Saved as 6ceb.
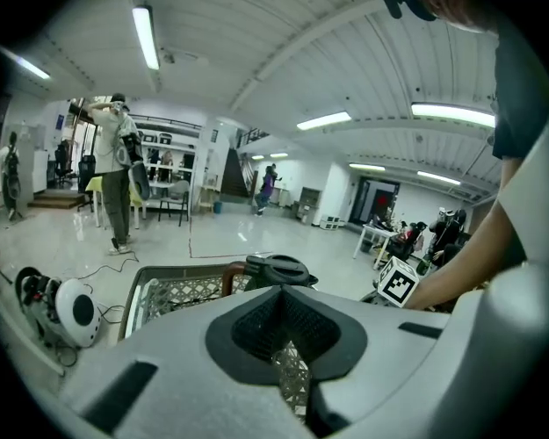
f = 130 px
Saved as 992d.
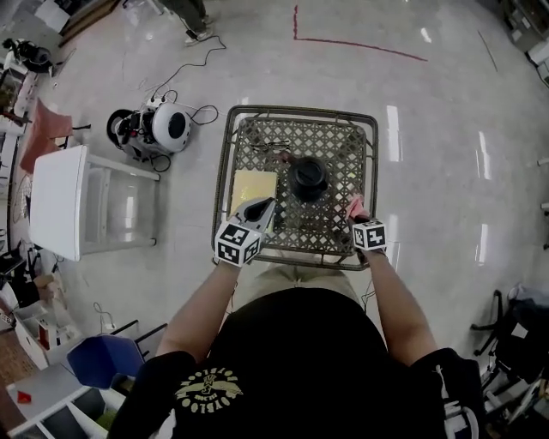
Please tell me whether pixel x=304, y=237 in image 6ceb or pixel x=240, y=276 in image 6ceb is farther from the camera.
pixel x=304, y=237 in image 6ceb
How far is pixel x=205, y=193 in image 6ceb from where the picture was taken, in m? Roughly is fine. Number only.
3.0
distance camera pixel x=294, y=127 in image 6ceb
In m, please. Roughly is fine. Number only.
3.3
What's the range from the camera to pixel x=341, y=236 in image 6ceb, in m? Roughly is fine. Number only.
4.1
